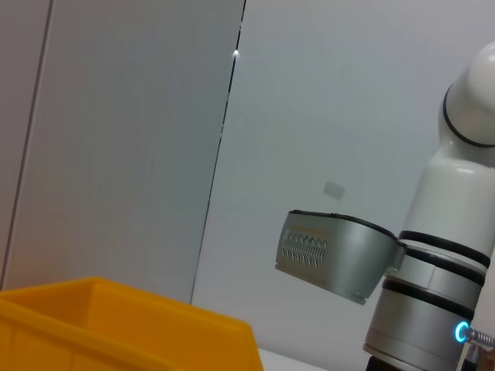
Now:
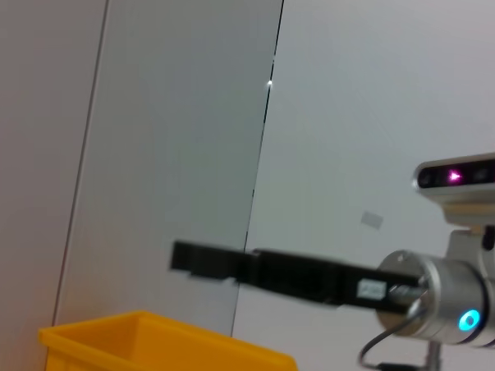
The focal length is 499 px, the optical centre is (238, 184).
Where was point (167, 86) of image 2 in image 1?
[126, 44]
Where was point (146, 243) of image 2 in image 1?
[102, 208]
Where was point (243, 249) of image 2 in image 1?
[204, 220]
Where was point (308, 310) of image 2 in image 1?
[267, 279]
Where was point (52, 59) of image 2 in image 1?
[0, 6]
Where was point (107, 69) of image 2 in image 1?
[61, 20]
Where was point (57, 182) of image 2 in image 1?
[4, 140]
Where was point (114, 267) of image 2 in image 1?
[67, 231]
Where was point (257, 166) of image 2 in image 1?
[221, 133]
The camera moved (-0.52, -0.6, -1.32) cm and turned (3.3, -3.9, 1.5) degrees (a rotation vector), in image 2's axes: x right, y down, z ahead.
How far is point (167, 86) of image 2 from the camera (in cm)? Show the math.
Match in image 1: (126, 44)
Lens distortion: small
Corrected for the turn = (126, 44) rotated by (-3.3, 3.9, -1.5) degrees = (159, 79)
Disparity in x = 159 - 167 = -8 px, too small to triangulate
Depth by eye ≈ 57.9 cm
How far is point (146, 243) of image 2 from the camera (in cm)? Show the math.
Match in image 1: (102, 208)
Lens distortion: small
Corrected for the turn = (102, 208) rotated by (-3.3, 3.9, -1.5) degrees = (138, 239)
Disparity in x = 138 - 146 = -8 px, too small to triangulate
Depth by eye ≈ 58.3 cm
